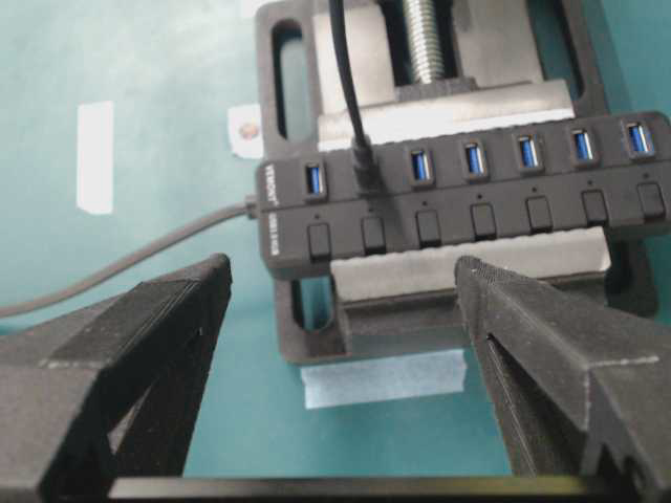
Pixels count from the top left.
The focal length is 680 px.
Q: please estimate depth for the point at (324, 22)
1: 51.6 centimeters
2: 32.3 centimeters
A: 2
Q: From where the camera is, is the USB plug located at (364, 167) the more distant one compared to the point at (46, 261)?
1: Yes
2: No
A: 2
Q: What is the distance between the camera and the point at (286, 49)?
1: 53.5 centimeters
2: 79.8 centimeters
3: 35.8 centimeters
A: 3
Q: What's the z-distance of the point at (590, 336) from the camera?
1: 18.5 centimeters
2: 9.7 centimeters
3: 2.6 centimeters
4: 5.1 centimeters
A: 2
